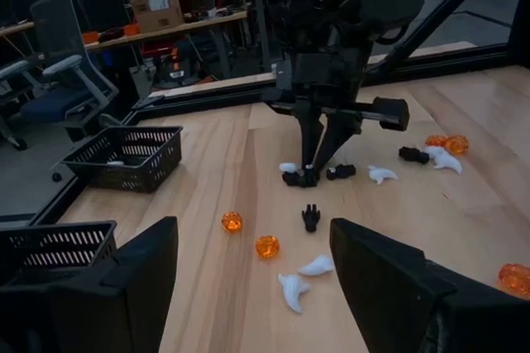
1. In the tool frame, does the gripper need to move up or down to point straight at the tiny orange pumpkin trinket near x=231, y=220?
Down.
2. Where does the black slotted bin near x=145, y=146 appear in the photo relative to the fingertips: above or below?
Above.
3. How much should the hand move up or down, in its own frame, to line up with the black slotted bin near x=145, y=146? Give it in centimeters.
7.1cm down.
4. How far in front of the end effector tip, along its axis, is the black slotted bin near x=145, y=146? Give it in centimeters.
About 40.6cm.
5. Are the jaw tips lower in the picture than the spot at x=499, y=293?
No.
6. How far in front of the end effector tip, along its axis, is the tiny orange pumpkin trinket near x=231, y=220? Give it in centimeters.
About 21.6cm.
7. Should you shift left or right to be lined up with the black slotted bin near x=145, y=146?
Left.
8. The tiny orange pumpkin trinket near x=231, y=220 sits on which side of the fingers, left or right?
Left.
